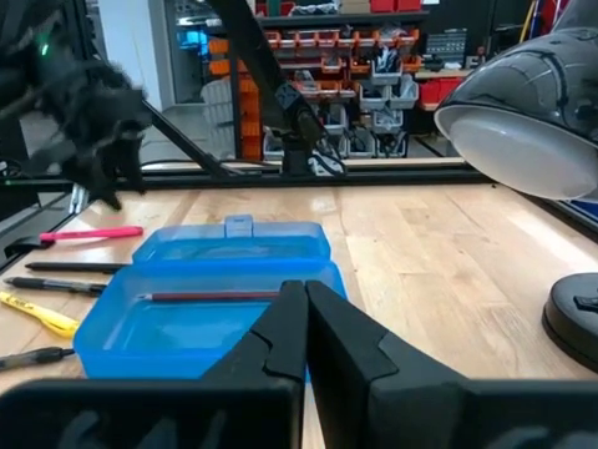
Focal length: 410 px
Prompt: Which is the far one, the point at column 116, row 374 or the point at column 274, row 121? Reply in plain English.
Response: Out of the point at column 116, row 374 and the point at column 274, row 121, the one further from the camera is the point at column 274, row 121.

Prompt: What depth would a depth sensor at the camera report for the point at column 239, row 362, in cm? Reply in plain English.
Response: Looking through the camera, the point at column 239, row 362 is about 6.3 centimeters away.

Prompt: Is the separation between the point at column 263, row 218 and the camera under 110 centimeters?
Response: yep

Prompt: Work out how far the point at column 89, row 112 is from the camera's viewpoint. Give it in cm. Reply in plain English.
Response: The depth at the point at column 89, row 112 is 42.8 centimeters.

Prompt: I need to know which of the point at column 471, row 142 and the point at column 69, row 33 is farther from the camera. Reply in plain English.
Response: When the point at column 471, row 142 and the point at column 69, row 33 are compared by camera distance, the farther is the point at column 69, row 33.

